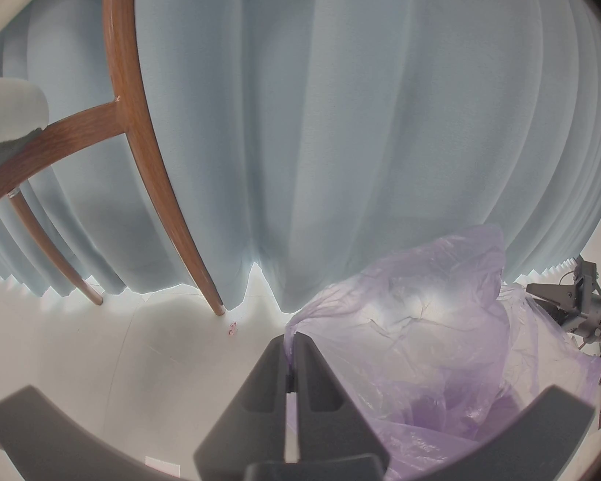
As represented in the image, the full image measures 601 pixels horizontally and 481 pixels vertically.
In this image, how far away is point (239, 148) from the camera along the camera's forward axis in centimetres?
26.0

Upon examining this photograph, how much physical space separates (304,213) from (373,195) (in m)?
0.135

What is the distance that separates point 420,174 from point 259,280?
0.383m

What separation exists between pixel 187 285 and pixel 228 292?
15.6 cm

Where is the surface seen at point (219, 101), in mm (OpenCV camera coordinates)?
(-95, -169, 185)

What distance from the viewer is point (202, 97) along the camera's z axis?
15.1cm

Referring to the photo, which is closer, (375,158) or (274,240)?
(375,158)

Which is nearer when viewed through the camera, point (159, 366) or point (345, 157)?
point (345, 157)

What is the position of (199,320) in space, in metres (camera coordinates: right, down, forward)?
(-0.211, 0.171, 0.351)

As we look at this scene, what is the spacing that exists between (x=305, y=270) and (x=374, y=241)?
0.432 ft

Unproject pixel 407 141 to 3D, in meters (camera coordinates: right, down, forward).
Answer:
(0.137, -0.124, 0.206)

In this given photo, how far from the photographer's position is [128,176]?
0.661ft

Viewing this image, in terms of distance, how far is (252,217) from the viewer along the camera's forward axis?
0.356 metres

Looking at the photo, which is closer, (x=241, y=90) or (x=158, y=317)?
(x=241, y=90)

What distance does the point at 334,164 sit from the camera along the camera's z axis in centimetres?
17.5

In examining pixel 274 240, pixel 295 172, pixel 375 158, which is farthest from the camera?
pixel 274 240

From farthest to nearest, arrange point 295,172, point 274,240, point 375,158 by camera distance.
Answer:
point 274,240 > point 375,158 > point 295,172

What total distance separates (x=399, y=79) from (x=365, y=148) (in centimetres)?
9.9

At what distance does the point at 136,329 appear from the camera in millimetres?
291

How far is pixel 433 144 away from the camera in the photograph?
186 mm

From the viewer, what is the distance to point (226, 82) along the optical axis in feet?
0.609

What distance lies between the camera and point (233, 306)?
358 mm

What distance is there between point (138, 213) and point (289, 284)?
275 millimetres
